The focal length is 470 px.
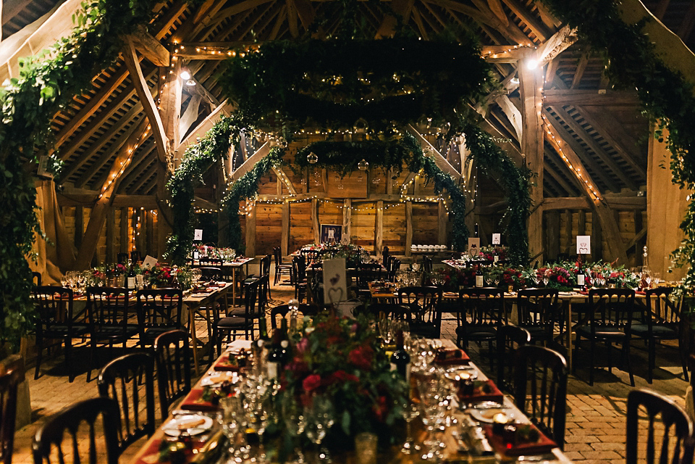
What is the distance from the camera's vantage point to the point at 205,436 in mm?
2111

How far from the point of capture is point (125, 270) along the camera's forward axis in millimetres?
6531

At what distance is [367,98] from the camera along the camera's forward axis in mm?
4324

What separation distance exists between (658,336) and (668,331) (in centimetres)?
18

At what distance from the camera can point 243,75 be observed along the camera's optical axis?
12.2 ft

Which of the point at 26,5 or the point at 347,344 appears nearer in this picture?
the point at 347,344

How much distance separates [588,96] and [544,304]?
20.0 feet

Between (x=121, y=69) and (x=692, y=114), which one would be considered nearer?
(x=692, y=114)

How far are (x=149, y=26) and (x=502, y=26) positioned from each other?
7.23m

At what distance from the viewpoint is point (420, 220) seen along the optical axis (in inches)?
651

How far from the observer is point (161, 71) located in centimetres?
895

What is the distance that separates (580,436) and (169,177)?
7558mm

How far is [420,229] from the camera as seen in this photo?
54.3 feet

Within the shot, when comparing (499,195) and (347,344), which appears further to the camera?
(499,195)

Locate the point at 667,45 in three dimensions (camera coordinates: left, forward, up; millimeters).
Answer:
(-2731, 4031, 1593)

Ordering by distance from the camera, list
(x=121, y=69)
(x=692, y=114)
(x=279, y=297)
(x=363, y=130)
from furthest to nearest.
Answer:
(x=279, y=297) → (x=121, y=69) → (x=363, y=130) → (x=692, y=114)

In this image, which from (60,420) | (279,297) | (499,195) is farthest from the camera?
(499,195)

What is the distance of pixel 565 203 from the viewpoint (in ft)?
33.3

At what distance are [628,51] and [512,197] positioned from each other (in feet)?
15.0

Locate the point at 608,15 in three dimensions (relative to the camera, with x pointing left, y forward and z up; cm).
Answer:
(-217, 392, 180)

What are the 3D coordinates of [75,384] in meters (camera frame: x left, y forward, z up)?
(2.91, 5.06, -1.63)

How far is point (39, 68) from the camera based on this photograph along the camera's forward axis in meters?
3.73

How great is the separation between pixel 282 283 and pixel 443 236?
6.09 m
